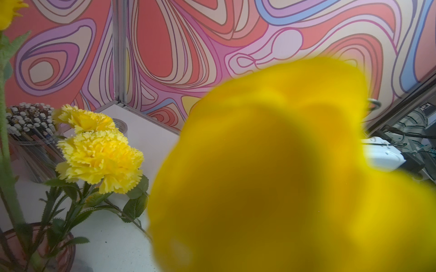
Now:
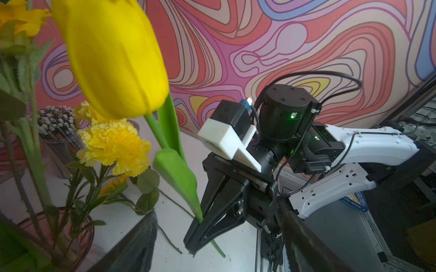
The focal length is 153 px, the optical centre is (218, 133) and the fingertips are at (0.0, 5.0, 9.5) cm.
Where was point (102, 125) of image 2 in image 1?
[87, 133]
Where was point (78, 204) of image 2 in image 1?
[56, 222]
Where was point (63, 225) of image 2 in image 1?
[37, 243]
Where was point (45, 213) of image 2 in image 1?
[15, 231]
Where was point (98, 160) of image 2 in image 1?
[81, 178]
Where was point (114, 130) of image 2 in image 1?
[101, 141]
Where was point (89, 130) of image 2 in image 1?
[71, 141]
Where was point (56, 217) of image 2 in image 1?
[29, 235]
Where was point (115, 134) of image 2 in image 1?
[102, 146]
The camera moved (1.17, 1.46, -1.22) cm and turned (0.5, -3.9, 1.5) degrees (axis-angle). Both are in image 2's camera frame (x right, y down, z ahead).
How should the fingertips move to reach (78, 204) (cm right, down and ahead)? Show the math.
In image 1: (56, 222)
Lens distortion: small
Without the rotation = (56, 222) rotated by (-0.5, 3.9, -1.5) degrees = (78, 222)
Disparity in y = 222 − 204 = 18 px
Pixels from centre = 222 − 133 = 89 px
Depth = (focal length × move down − pixels from centre × move ahead) / disparity = (153 × 1.46 − 89 × (-1.22)) / 18 = (223.38 − (-108.58)) / 18 = 331.96 / 18 = 18.4 cm
Right of the camera ≈ -17.1 cm
Down from the camera ≈ 8.0 cm
Offset = (right, down, depth) − fingertips = (-17.1, 8.0, 18.4) − (0.0, 5.0, 9.5) = (-17.1, 3.0, 8.9) cm
Between the fingers? no
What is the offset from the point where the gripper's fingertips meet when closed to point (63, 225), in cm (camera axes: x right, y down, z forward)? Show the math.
In image 1: (37, 243)
Lens distortion: small
Without the rotation = (37, 243) rotated by (-0.5, 3.9, -1.5) degrees = (62, 241)
Disparity in y = 241 − 225 = 16 px
Pixels from centre = 241 − 133 = 108 px
Depth = (focal length × move down − pixels from centre × move ahead) / disparity = (153 × 1.46 − 108 × (-1.22)) / 16 = (223.38 − (-131.76)) / 16 = 355.14 / 16 = 22.2 cm
Right of the camera ≈ -22.8 cm
Down from the camera ≈ 12.6 cm
Offset = (right, down, depth) − fingertips = (-22.8, 12.6, 22.2) − (0.0, 5.0, 9.5) = (-22.8, 7.6, 12.7) cm
Between the fingers? no
